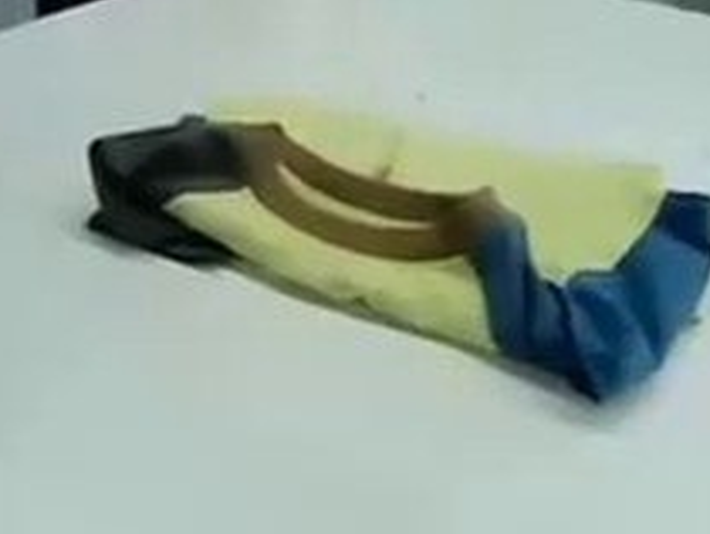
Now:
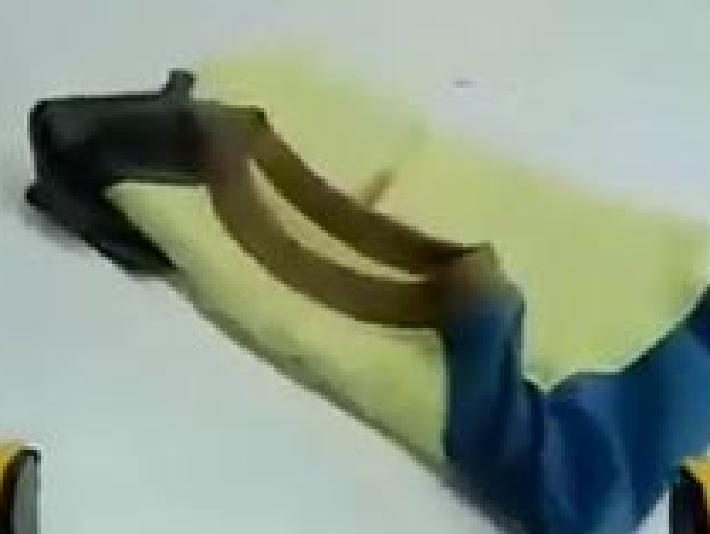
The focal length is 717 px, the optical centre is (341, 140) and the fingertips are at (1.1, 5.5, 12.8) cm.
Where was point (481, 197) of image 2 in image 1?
[468, 166]
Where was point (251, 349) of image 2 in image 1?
[313, 301]
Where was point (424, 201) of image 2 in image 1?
[424, 169]
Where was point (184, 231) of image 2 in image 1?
[239, 223]
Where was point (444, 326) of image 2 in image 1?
[469, 252]
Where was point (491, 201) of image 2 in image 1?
[477, 162]
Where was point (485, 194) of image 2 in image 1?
[469, 163]
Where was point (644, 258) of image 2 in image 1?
[609, 188]
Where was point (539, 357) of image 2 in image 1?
[548, 262]
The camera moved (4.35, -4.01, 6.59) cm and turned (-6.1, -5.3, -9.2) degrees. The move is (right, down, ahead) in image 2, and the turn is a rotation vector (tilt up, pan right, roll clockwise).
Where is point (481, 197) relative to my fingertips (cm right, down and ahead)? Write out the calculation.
Same point in image 1: (468, 166)
Lens distortion: small
Corrected for the turn = (468, 166) rotated by (6.1, 5.3, 9.2) degrees = (538, 115)
Shift in y = 115 − 197 = -82 px
Pixels from centre = 115 − 140 = -25 px
Depth = (focal length × move down − pixels from centre × move ahead) / shift = (717 × (-4.01) − (-25) × 6.59) / (-82) = (-2875.17 − (-164.75)) / (-82) = -2710.42 / (-82) = 33.1 cm
Right of the camera = (x − centre x) × depth / focal length = (481 − 341) × 33.1 / 717 = 6.5 cm
Down from the camera = (y − centre y) × depth / focal length = (197 − 140) × 33.1 / 717 = 2.6 cm
From the fingertips = (right, down, depth) − fingertips = (6.5, 2.6, 33.1) − (1.1, 5.5, 12.8) = (5.4, -2.9, 20.3) cm
Between the fingers? no
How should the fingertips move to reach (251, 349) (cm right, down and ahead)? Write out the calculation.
Same point in image 1: (313, 301)
Lens distortion: small
Corrected for the turn = (313, 301) rotated by (6.1, 5.3, 9.2) degrees = (360, 221)
Shift in y = 221 − 349 = -128 px
Pixels from centre = 221 − 140 = 81 px
Depth = (focal length × move down − pixels from centre × move ahead) / shift = (717 × (-4.01) − 81 × 6.59) / (-128) = (-2875.17 − 533.79) / (-128) = -3408.96 / (-128) = 26.6 cm
Right of the camera ≈ -3.4 cm
Down from the camera ≈ 8.1 cm
From the fingertips = (right, down, depth) − fingertips = (-3.4, 8.1, 26.6) − (1.1, 5.5, 12.8) = (-4.5, 2.6, 13.8) cm
Between the fingers? no
